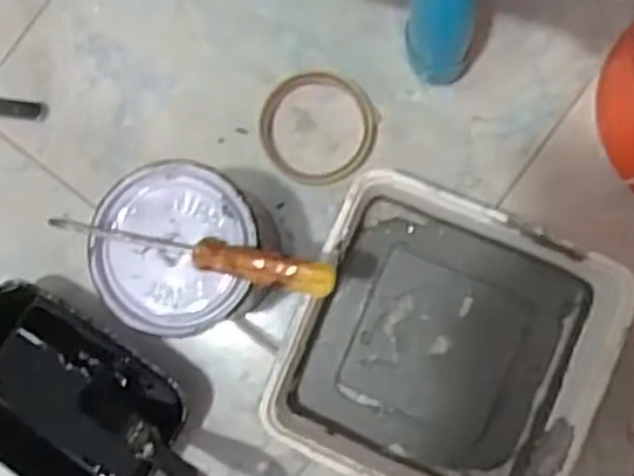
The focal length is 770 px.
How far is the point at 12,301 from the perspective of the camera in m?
0.566

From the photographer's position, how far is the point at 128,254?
0.473 metres

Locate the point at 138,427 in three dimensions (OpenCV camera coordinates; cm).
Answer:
(-12.9, 13.6, 55.2)

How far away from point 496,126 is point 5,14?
0.407 meters

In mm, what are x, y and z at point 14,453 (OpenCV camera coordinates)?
(-224, 159, 561)

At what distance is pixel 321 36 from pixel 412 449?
1.048 ft

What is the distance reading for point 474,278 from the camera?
1.925ft

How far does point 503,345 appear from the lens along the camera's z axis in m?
0.585

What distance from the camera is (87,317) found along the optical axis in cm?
54.9

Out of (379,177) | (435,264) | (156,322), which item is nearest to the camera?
(156,322)

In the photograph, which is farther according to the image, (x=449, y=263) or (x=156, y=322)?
(x=449, y=263)

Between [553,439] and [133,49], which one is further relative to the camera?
[133,49]

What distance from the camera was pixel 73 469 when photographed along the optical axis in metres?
0.564

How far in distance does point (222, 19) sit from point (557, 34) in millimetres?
256

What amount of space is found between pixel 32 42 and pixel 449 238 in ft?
1.215

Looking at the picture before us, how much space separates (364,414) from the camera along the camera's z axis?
1.912ft

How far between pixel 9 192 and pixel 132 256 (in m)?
0.199

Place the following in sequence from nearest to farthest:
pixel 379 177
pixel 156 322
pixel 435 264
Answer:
pixel 156 322 → pixel 379 177 → pixel 435 264

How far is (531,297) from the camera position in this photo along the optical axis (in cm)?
58.7

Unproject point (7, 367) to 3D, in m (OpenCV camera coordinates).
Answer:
(-0.260, 0.109, 0.632)

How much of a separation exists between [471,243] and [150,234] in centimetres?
24.6

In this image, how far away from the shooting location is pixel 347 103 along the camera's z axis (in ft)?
1.960

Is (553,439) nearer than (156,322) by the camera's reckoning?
No
